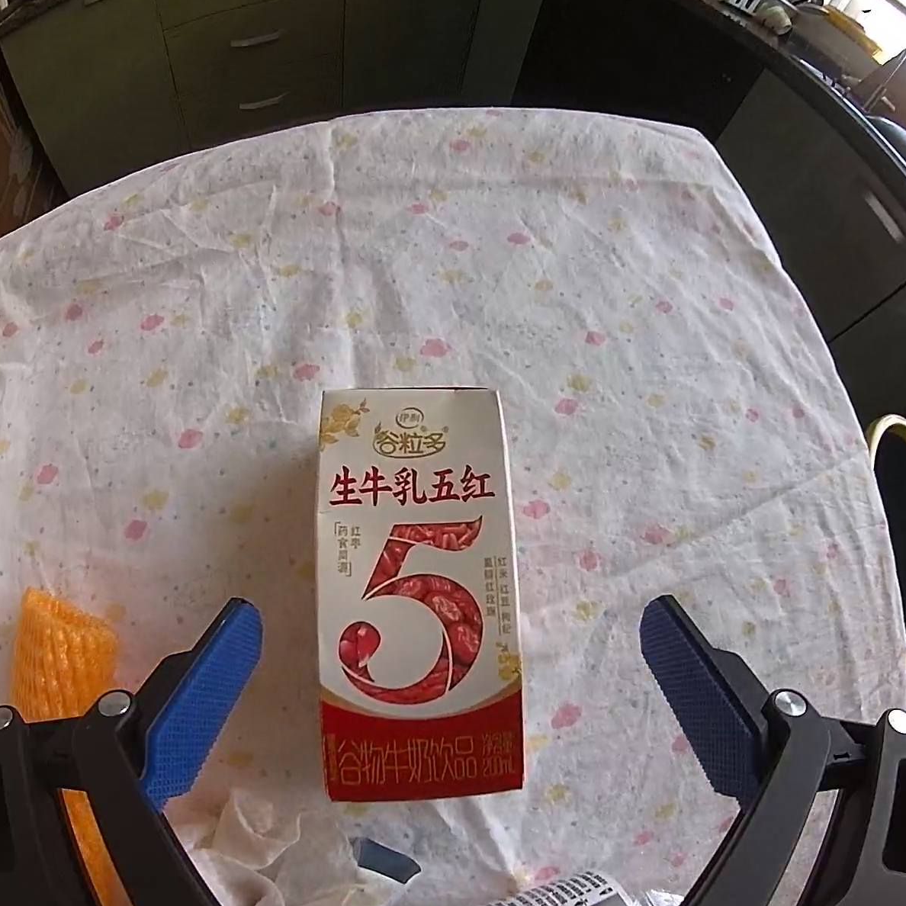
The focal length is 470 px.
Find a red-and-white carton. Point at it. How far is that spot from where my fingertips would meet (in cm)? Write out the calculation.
Where the fingertips would meet: pixel (443, 598), depth ~ 13.1 cm
Red-and-white carton: pixel (417, 567), depth ~ 11.6 cm
Forward = object depth - fingertip depth = 11.6 - 13.1 = -1.5 cm
Right of the fingertips ~ -0.7 cm
Down from the fingertips ~ -1.2 cm
Straight-line distance = sqrt(forward**2 + right**2 + down**2) = sqrt((-1.5)**2 + (-0.7)**2 + (-1.2)**2) = 2.0 cm
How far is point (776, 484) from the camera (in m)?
0.182
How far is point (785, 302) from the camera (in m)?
0.219
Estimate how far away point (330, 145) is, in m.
0.173
